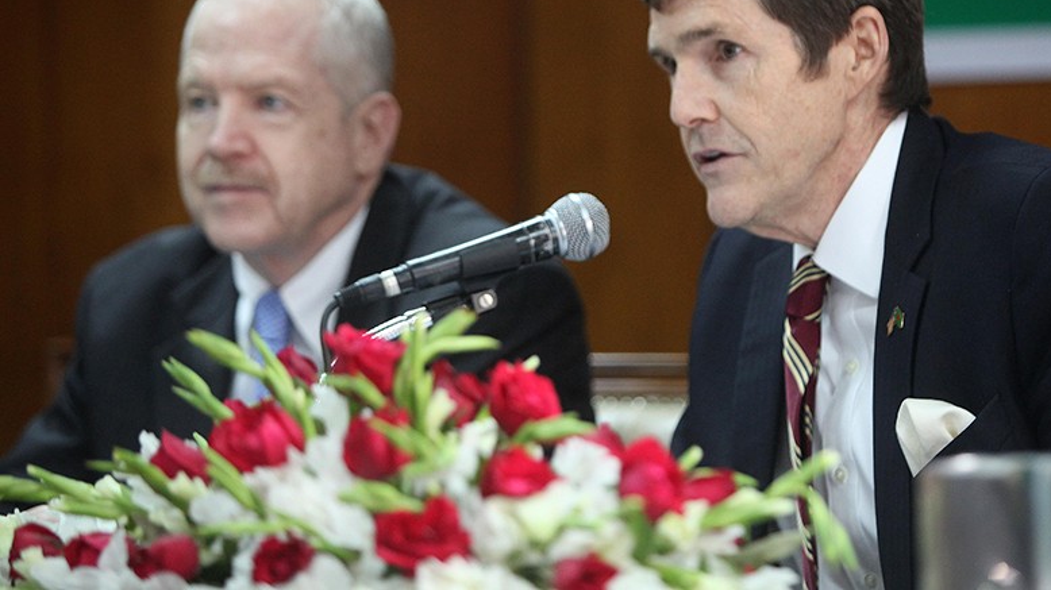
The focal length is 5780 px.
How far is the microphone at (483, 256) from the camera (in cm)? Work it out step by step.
Opposite edges: (341, 308), (602, 203)
Physical span across the line of sight ≈ 18.0 cm
Apparent span = √((602 − 341)² + (308 − 203)²) = 281 px
Distance = focal length × physical span ÷ apparent span = 5780 × 18.0 ÷ 281 = 370.2 cm
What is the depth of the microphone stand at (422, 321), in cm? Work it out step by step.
Opposite edges: (323, 357), (496, 294)
Physical span across the line of sight ≈ 11.7 cm
Apparent span = √((496 − 323)² + (357 − 294)²) = 184 px
Distance = focal length × physical span ÷ apparent span = 5780 × 11.7 ÷ 184 = 367.5 cm
